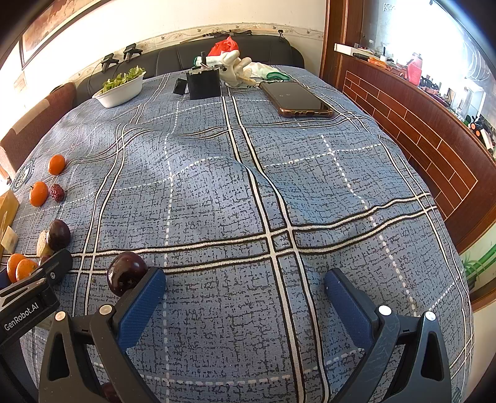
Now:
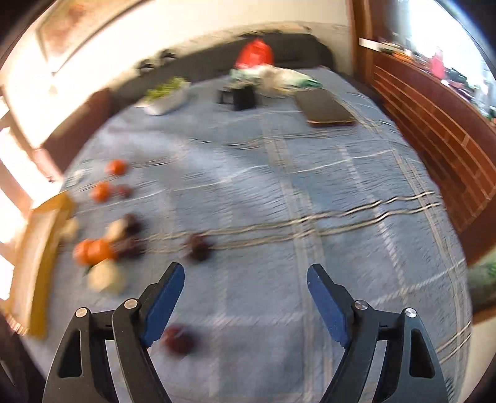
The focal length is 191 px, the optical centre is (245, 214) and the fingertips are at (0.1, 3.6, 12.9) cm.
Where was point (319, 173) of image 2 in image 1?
[296, 168]
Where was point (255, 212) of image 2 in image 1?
[209, 220]
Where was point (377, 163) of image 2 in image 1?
[366, 158]
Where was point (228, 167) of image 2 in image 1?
[177, 160]
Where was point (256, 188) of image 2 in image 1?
[211, 186]
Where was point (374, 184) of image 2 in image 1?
[367, 184]
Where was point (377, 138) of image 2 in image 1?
[361, 130]
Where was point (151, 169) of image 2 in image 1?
[90, 165]
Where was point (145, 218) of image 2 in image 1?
[72, 228]
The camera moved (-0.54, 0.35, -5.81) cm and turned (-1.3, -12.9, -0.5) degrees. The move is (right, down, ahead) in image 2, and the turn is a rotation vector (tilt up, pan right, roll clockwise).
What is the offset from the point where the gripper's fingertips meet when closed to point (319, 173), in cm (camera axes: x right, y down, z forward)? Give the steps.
In image 1: (296, 168)
Lens distortion: too large to triangulate
Estimated depth ≈ 20.3 cm
Right of the camera ≈ 8.5 cm
Down from the camera ≈ -4.7 cm
From the fingertips = (right, down, depth) - fingertips = (8.5, -4.7, 20.3) - (0.1, 3.6, 12.9) = (8.4, -8.3, 7.4) cm
Between the fingers? no
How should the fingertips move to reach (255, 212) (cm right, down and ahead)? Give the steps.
In image 1: (209, 220)
Lens distortion: small
With the camera's turn undone = (209, 220) rotated by (1.3, 12.9, 0.5) degrees = (252, 215)
Parallax in x = 252 - 255 = -3 px, too small to triangulate
Estimated depth ≈ 19.9 cm
Right of the camera = (x - centre x) × depth / focal length = (255 - 245) × 19.9 / 191 = 1.0 cm
Down from the camera = (y - centre y) × depth / focal length = (212 - 214) × 19.9 / 191 = -0.2 cm
From the fingertips = (right, down, depth) - fingertips = (1.0, -0.2, 19.9) - (0.1, 3.6, 12.9) = (0.9, -3.8, 7.0) cm
Between the fingers? no
